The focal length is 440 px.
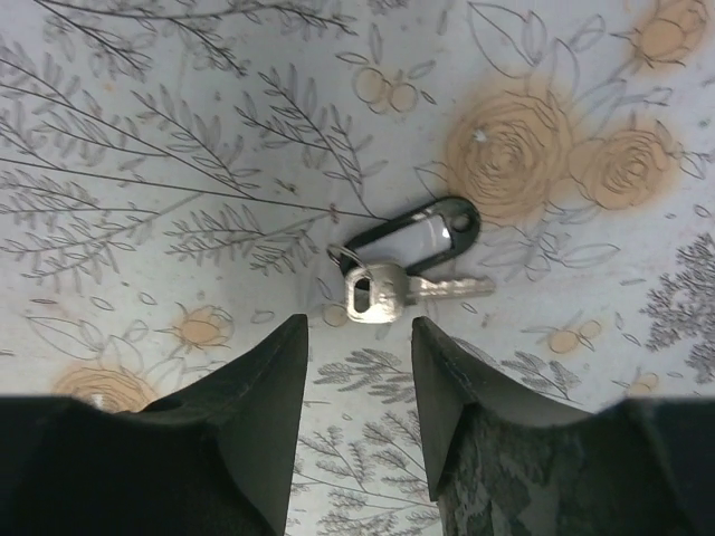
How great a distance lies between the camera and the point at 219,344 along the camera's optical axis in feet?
0.518

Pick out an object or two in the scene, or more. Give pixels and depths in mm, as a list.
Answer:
- black-framed tag (419, 237): 145 mm
- silver key (380, 293): 151 mm

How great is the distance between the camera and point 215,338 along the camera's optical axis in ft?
0.514

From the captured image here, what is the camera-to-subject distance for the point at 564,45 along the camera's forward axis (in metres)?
0.123

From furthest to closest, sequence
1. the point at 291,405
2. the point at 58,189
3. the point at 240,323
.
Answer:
the point at 240,323
the point at 58,189
the point at 291,405

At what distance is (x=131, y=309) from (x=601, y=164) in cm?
16.3

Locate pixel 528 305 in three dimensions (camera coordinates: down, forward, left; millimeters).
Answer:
(12, 160, -61)

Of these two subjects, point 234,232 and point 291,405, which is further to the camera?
point 234,232

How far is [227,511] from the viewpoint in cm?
6.8

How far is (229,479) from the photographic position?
0.203ft

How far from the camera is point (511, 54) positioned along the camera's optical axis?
0.403 feet

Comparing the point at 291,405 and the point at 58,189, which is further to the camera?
the point at 58,189

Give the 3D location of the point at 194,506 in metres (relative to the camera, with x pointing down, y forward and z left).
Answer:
(0.031, 0.057, 0.022)

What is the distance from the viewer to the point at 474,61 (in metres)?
0.123

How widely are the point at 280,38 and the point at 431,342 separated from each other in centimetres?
9.1

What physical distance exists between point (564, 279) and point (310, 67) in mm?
111

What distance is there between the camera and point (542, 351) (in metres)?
0.170

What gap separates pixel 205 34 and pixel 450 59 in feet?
0.221
